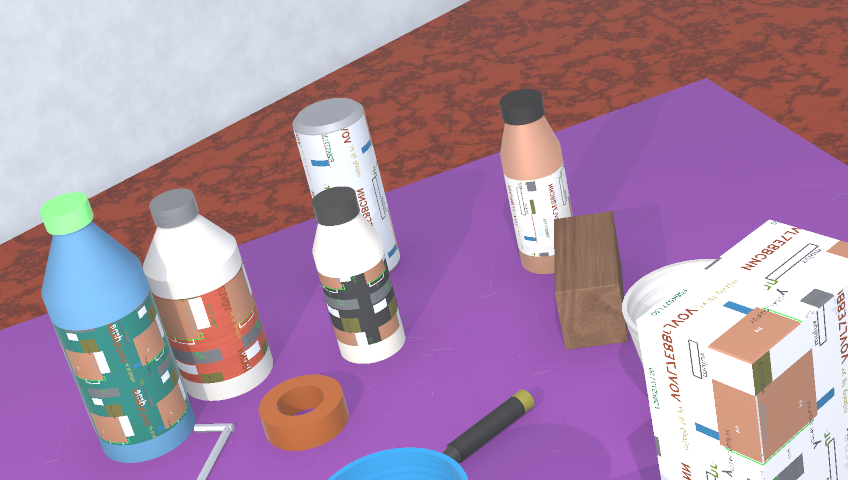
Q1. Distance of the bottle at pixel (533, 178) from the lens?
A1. 1.01 metres

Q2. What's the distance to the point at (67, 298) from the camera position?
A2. 0.89 metres

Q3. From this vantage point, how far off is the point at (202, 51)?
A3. 3.43 metres

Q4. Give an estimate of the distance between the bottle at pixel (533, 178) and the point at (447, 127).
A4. 2.28 metres

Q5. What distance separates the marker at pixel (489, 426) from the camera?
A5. 0.89 metres

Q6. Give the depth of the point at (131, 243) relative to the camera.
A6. 3.10 metres

